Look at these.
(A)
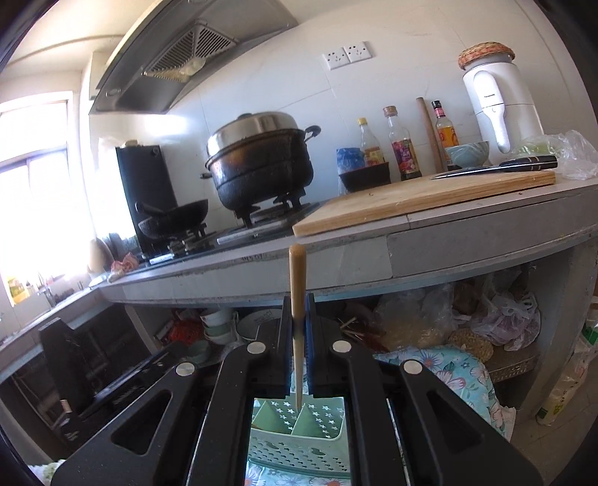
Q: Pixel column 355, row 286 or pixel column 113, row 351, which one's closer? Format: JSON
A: {"value": "pixel column 355, row 286"}
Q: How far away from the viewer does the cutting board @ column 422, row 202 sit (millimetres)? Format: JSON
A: {"value_mm": 262}
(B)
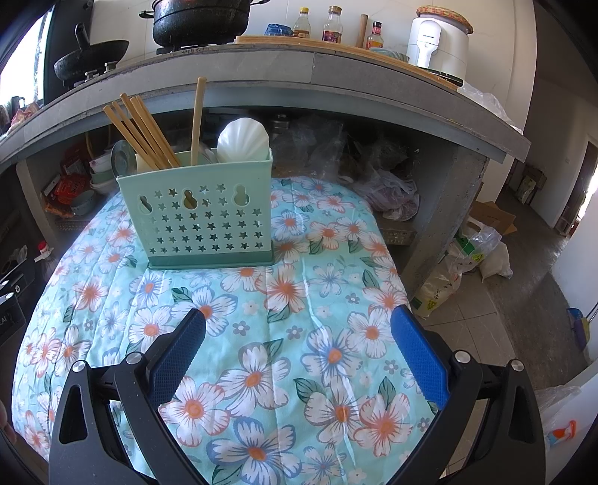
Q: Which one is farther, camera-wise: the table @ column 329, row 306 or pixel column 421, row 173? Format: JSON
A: {"value": "pixel column 421, row 173"}
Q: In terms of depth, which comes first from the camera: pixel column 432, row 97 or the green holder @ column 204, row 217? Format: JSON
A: {"value": "green holder @ column 204, row 217"}
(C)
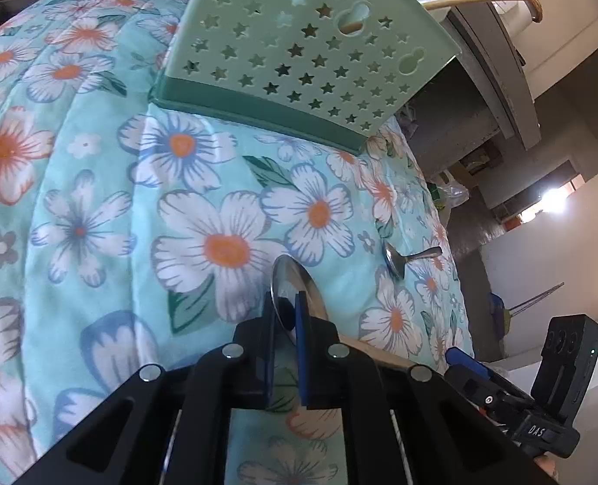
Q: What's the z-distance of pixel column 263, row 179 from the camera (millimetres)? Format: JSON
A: {"value_mm": 145}
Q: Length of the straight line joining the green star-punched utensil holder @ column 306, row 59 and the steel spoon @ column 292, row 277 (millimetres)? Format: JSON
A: {"value_mm": 133}
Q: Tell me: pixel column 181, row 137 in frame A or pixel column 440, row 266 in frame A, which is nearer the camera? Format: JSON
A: {"value": "pixel column 440, row 266 in frame A"}
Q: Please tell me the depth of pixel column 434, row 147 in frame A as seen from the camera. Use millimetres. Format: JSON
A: {"value_mm": 624}
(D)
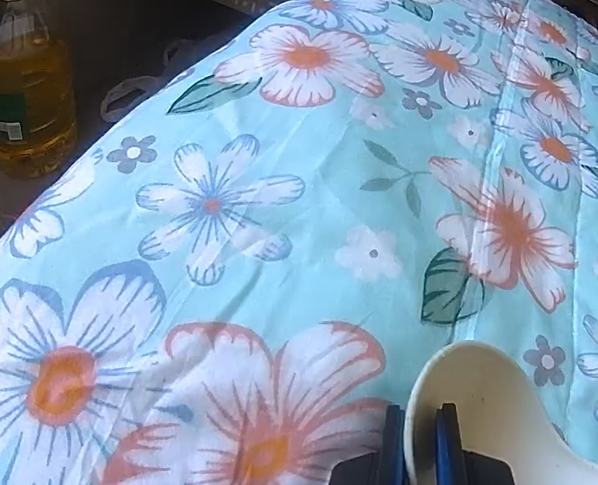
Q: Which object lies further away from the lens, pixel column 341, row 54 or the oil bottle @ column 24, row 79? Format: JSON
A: {"value": "oil bottle @ column 24, row 79"}
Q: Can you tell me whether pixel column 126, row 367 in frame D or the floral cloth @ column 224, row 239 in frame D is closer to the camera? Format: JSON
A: {"value": "pixel column 126, row 367 in frame D"}
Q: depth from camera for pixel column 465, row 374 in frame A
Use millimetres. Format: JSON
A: {"value_mm": 272}
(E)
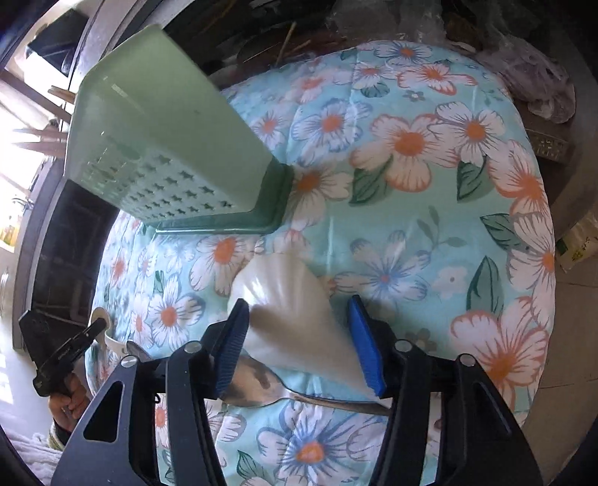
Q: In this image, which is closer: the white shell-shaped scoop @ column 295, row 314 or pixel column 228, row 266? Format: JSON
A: {"value": "white shell-shaped scoop @ column 295, row 314"}
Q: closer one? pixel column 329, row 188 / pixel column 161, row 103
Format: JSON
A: {"value": "pixel column 161, row 103"}
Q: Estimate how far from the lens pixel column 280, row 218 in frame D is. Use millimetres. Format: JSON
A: {"value_mm": 146}
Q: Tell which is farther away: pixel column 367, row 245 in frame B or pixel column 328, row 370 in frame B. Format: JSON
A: {"value": "pixel column 367, row 245 in frame B"}
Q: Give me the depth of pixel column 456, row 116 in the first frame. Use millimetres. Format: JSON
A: {"value_mm": 562}
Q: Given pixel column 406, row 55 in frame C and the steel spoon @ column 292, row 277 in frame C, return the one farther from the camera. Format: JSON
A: {"value": "pixel column 406, row 55 in frame C"}
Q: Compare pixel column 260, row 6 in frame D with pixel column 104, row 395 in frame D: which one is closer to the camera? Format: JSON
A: {"value": "pixel column 104, row 395 in frame D"}
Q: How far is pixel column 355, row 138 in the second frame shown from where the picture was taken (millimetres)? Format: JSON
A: {"value_mm": 717}
